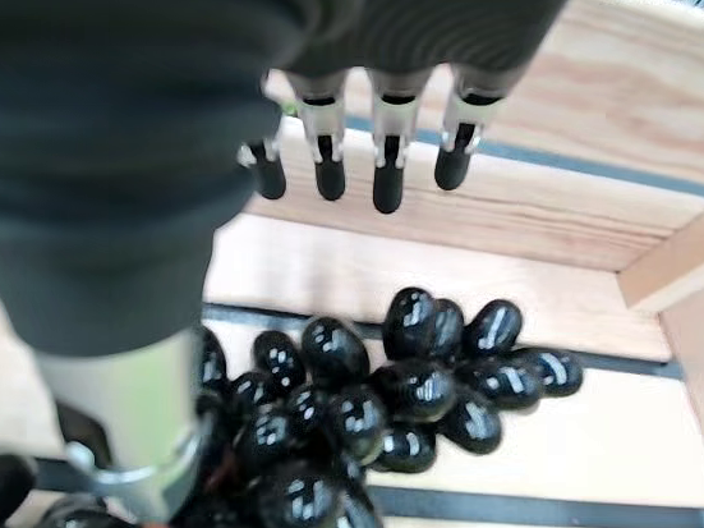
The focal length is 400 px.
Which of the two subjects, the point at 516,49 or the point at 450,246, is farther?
the point at 450,246

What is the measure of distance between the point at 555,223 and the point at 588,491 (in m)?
0.16

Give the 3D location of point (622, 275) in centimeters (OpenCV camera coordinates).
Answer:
(19.8, 0.9, 30.6)

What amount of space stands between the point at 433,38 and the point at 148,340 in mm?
68

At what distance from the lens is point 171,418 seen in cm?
7.7

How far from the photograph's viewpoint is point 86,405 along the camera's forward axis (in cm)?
6.6

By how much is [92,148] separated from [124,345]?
1.23 inches

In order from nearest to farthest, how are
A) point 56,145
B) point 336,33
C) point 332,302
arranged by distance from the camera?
point 56,145, point 336,33, point 332,302

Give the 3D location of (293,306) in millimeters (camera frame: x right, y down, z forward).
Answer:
(-36, 26, 241)

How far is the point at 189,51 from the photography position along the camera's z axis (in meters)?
0.04

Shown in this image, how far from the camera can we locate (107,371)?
0.206 feet

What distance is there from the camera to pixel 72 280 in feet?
0.17

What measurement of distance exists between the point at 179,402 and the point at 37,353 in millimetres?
26

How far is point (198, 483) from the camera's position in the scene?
11.3 centimetres

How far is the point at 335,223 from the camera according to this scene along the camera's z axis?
0.27 m

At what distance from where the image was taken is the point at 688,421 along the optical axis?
0.851 ft

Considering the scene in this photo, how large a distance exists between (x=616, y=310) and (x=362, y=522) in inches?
10.06

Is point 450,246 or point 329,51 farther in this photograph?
point 450,246

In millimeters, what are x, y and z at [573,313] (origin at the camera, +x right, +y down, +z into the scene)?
(152, 35, 285)

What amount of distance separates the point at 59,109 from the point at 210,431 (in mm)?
107

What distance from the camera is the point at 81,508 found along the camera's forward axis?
113mm

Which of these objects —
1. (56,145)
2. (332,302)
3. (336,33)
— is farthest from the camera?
(332,302)

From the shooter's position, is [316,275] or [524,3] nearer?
[524,3]
